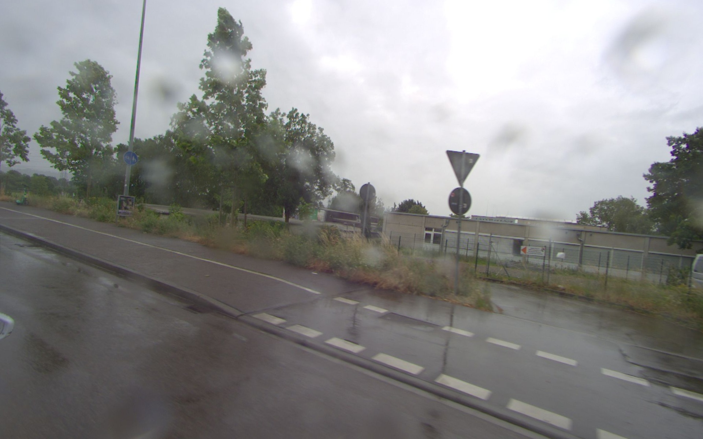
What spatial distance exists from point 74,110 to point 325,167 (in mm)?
26762

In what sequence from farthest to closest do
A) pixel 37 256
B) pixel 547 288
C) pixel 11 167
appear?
pixel 11 167 > pixel 547 288 > pixel 37 256

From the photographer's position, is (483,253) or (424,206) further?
(424,206)

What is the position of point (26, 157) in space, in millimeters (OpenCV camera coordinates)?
(-24917, -5246, 27543)

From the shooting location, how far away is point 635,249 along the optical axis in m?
32.3

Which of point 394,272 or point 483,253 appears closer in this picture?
point 394,272

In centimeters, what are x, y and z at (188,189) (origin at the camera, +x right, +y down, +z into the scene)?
(-2622, -608, 5769)

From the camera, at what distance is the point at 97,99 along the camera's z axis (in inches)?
784

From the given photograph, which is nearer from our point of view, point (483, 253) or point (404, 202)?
point (483, 253)

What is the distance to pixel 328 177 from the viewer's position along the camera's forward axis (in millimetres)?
43264

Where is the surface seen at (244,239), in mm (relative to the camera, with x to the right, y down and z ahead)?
(-3748, 327, 12483)

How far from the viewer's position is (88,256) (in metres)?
8.28

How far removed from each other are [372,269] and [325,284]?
4.65 feet

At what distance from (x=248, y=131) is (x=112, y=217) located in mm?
8150

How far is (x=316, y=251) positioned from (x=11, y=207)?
18913 mm

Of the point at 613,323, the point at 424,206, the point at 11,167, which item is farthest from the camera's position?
the point at 424,206

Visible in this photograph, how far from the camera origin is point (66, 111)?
755 inches

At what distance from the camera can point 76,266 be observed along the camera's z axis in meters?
7.55

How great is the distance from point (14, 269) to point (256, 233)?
6.47m

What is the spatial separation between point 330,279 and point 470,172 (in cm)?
397

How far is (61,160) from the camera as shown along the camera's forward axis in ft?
64.6

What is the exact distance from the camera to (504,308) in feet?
26.5

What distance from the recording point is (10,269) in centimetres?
645
